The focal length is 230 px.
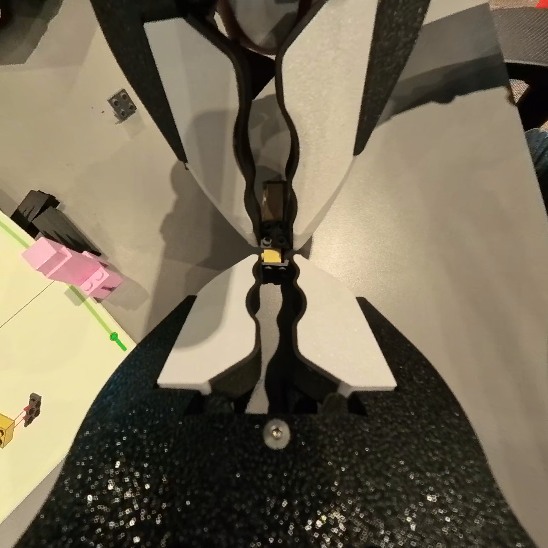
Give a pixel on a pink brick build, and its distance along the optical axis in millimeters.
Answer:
(74, 269), 124 millimeters

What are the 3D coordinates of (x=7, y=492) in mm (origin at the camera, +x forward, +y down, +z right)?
(118, 112, -136)

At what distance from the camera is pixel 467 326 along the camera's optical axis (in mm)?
133

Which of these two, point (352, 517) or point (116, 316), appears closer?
point (352, 517)

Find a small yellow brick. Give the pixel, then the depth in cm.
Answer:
[271, 255], 13.0 cm

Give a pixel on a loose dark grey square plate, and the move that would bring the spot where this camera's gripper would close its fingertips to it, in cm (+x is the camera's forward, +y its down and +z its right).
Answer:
[122,104], offset (3.3, -12.2, -11.7)

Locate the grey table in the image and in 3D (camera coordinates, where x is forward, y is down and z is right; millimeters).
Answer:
(415, 237), at (150, -24, 92)

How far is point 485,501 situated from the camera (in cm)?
4.4

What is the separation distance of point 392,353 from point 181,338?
68mm

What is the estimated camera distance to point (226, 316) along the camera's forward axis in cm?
8.5

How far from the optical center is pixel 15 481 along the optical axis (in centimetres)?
11.9

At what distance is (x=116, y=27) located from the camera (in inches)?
2.74

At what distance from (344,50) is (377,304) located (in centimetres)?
11.8

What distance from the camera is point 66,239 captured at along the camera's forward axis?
0.147 metres

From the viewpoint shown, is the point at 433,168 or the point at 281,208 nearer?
the point at 281,208

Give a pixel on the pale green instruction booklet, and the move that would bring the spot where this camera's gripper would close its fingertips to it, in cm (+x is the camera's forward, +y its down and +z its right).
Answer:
(44,341), offset (-0.7, 4.9, -13.7)

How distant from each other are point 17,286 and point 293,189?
7.02 inches

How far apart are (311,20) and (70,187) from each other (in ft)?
0.624

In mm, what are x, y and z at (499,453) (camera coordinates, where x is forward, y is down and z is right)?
(116, 91, 114)

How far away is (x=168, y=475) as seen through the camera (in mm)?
44

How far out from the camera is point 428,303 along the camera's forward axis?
13.8 cm

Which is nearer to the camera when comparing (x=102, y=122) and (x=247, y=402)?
(x=247, y=402)
